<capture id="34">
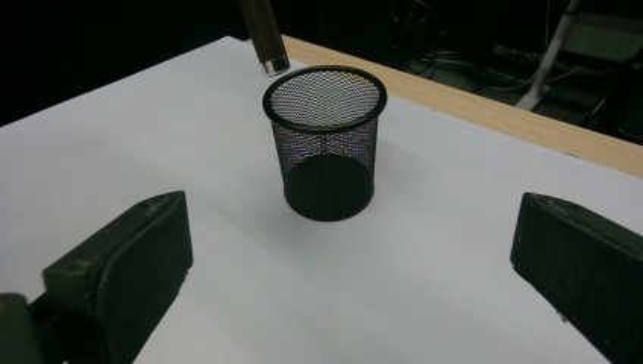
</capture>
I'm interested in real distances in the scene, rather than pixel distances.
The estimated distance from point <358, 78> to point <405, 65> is 165.3 cm.
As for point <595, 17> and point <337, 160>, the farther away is point <595, 17>.
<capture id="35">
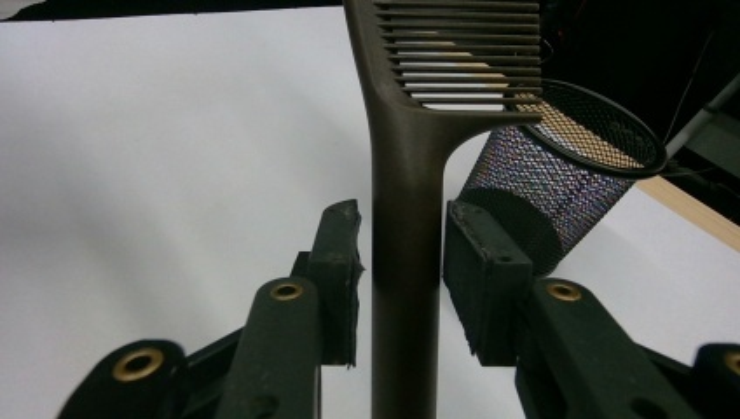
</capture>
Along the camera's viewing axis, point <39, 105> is 26.7 cm out.
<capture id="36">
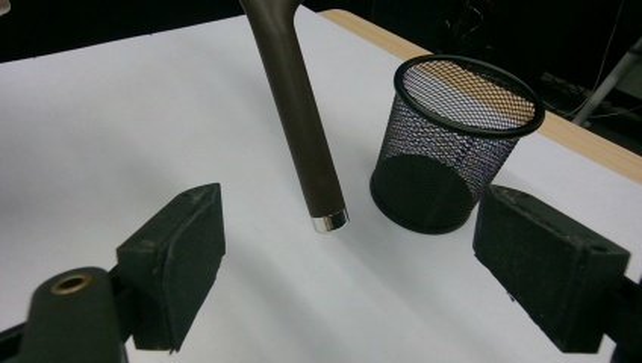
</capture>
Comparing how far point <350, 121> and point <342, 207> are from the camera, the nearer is point <342, 207>.
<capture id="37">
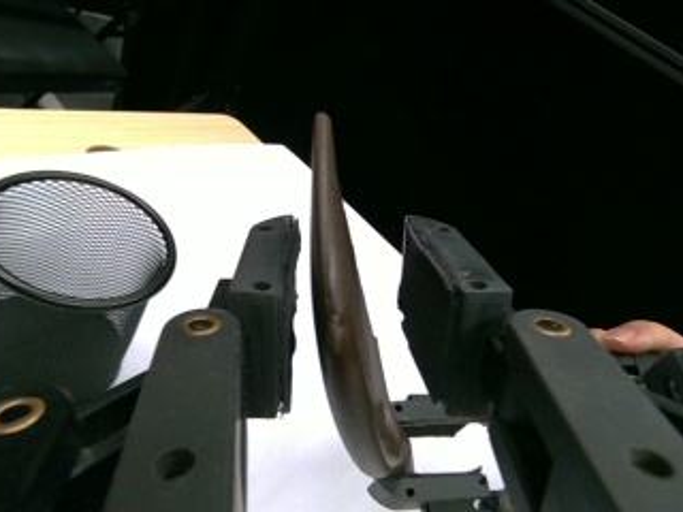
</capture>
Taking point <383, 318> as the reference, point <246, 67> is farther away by 100.2 cm.
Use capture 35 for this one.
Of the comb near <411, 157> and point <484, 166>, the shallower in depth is the comb near <411, 157>.
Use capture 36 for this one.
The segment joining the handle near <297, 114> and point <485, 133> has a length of 10.0 cm.
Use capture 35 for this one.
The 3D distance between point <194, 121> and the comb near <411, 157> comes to 25.3 cm.
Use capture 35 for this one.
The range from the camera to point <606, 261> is 27.7 cm.
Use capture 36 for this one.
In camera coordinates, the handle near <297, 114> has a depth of 14.7 cm.
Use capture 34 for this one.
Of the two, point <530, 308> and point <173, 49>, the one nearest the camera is point <530, 308>.
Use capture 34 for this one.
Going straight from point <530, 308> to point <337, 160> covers 16.3 cm.
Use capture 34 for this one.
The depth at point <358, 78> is 26.0 cm.
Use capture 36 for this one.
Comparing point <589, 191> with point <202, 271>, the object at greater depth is point <589, 191>.
